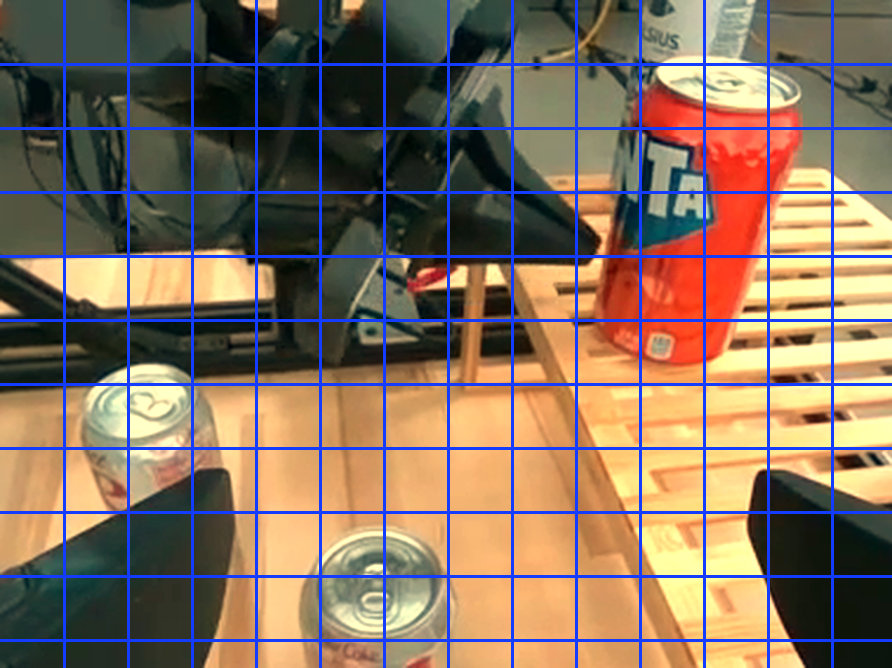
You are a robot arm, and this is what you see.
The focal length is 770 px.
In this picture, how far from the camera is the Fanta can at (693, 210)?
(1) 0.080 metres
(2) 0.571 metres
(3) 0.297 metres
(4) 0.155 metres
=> 3
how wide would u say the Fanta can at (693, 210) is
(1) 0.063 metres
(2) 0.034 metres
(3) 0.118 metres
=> 1
